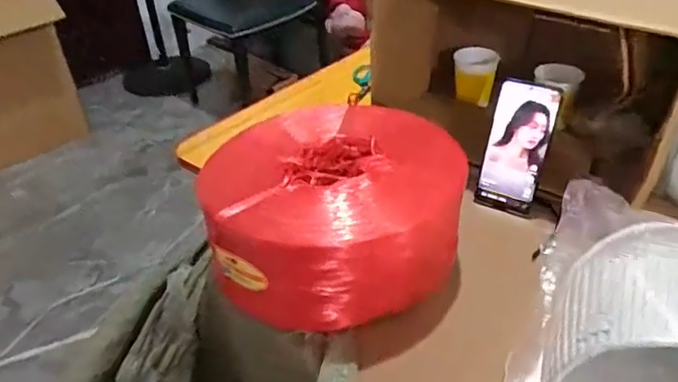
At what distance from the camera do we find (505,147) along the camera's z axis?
0.731m

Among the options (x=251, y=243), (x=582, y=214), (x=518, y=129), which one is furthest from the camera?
(x=518, y=129)

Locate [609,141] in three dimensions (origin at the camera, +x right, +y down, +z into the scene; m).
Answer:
(0.388, -0.071, 0.813)

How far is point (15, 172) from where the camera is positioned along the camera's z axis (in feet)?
6.243

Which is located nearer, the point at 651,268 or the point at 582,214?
the point at 651,268

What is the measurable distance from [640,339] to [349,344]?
0.295 metres

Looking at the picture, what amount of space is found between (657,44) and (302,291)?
563mm

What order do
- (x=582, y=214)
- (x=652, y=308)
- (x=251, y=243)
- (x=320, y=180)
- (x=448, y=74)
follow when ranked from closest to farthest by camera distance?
(x=652, y=308), (x=582, y=214), (x=251, y=243), (x=320, y=180), (x=448, y=74)

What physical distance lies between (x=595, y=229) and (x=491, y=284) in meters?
0.362

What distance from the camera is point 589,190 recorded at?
1.478 ft

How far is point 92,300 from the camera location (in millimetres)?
1632

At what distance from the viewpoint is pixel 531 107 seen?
2.326 ft

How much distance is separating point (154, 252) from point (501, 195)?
1372 millimetres

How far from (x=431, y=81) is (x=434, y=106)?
0.049 m

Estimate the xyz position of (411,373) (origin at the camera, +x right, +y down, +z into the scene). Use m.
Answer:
(0.097, 0.242, 0.755)

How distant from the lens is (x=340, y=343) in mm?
564

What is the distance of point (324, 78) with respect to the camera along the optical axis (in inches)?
44.81

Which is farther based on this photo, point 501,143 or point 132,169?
point 132,169

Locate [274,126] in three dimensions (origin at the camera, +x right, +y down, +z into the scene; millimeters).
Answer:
(-78, -78, 691)

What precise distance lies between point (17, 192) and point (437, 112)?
153.2cm

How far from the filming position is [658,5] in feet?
2.137

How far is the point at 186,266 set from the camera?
0.733 meters

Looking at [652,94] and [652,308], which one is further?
[652,94]
